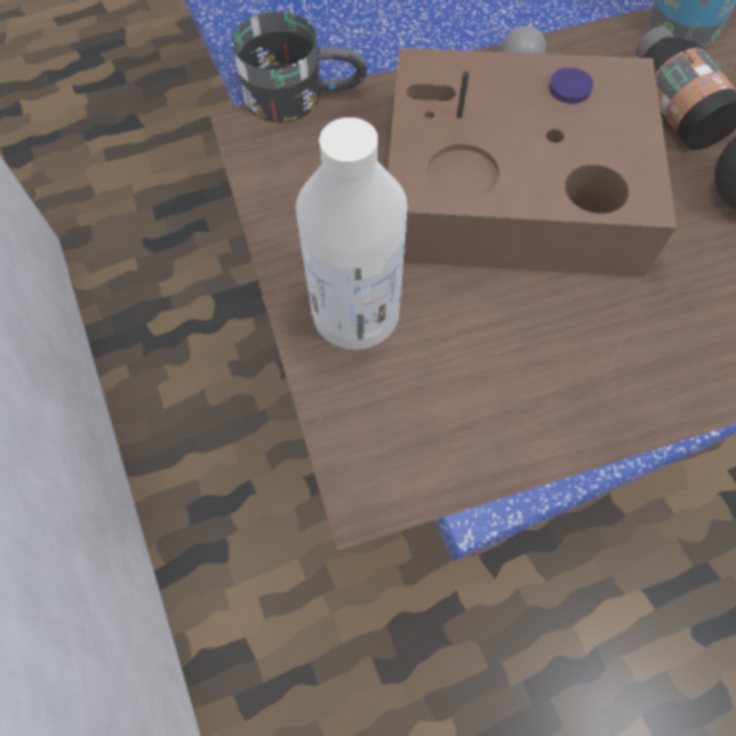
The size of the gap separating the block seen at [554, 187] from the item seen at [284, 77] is 3 centimeters.
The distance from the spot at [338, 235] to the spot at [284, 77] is 24 centimeters.
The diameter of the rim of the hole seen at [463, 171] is 5 centimeters.
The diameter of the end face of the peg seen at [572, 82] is 3 centimeters.
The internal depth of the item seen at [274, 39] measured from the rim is 5 centimeters.
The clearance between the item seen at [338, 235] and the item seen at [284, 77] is 17 centimeters.
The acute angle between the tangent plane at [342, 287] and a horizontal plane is 90°.
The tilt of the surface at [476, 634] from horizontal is 0°.
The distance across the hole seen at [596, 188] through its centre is 4 centimeters.
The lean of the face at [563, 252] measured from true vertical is 0°.
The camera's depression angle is 64°.
